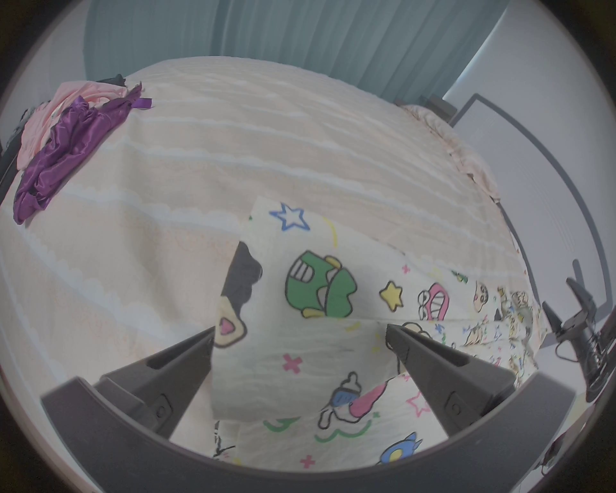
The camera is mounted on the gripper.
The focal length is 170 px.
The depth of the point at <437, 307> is 12.4 cm.
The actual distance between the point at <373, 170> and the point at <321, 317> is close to 20.4 cm.
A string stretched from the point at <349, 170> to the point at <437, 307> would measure 17.6 cm.
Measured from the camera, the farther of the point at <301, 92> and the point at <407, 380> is the point at <301, 92>.
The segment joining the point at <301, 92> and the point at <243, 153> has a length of 32.6 cm.
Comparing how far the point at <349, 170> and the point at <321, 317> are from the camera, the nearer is the point at <321, 317>.
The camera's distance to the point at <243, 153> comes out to 15.4 cm.
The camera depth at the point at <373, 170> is 20.7 cm.
